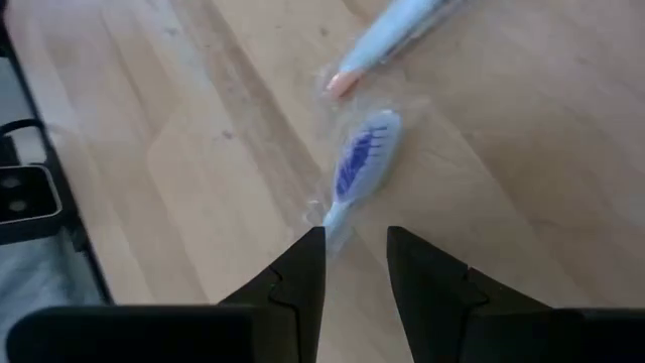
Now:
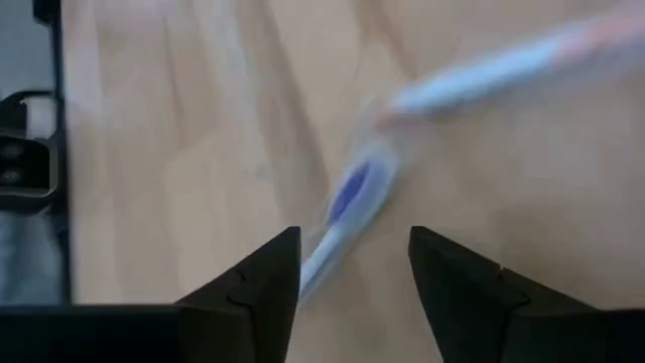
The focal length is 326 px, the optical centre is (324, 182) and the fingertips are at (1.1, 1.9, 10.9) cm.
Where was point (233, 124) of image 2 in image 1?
[191, 97]
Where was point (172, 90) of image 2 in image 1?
[130, 82]
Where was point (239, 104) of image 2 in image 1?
[191, 75]
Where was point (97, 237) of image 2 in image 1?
[113, 242]
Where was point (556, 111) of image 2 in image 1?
out of view
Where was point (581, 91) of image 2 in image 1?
out of view
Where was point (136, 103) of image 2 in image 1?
[104, 106]
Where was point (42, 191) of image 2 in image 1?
[51, 212]
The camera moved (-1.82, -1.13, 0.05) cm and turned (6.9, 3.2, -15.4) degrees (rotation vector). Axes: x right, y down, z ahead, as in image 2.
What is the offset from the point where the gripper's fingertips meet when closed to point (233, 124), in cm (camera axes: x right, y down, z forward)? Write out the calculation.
Match in image 1: (191, 97)
Lens distortion: small
With the camera's turn undone = (191, 97) rotated by (-6.9, -3.2, 15.4) degrees = (196, 102)
Disparity in x = 196 - 233 = -37 px
Pixels from centre = 196 - 324 = -128 px
Depth = (focal length × move right - pixels from centre × move ahead) / disparity = (326 × (-1.82) - (-128) × 0.05) / (-37) = (-593.32 - (-6.4)) / (-37) = -586.92 / (-37) = 15.9 cm
Right of the camera = (x - centre x) × depth / focal length = (233 - 324) × 15.9 / 326 = -4.4 cm
Down from the camera = (y - centre y) × depth / focal length = (124 - 182) × 15.9 / 326 = -2.8 cm
Offset = (right, down, depth) - fingertips = (-4.4, -2.8, 15.9) - (1.1, 1.9, 10.9) = (-5.5, -4.7, 5.0) cm
Between the fingers? no
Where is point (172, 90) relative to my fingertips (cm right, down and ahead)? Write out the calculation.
Match in image 1: (130, 82)
Lens distortion: small
With the camera's turn undone = (130, 82) rotated by (-6.9, -3.2, 15.4) degrees = (141, 71)
Disparity in x = 141 - 172 = -31 px
Pixels from centre = 141 - 324 = -183 px
Depth = (focal length × move right - pixels from centre × move ahead) / disparity = (326 × (-1.82) - (-183) × 0.05) / (-31) = (-593.32 - (-9.15)) / (-31) = -584.17 / (-31) = 18.8 cm
Right of the camera = (x - centre x) × depth / focal length = (172 - 324) × 18.8 / 326 = -8.8 cm
Down from the camera = (y - centre y) × depth / focal length = (90 - 182) × 18.8 / 326 = -5.3 cm
Offset = (right, down, depth) - fingertips = (-8.8, -5.3, 18.8) - (1.1, 1.9, 10.9) = (-9.9, -7.2, 7.9) cm
Between the fingers? no
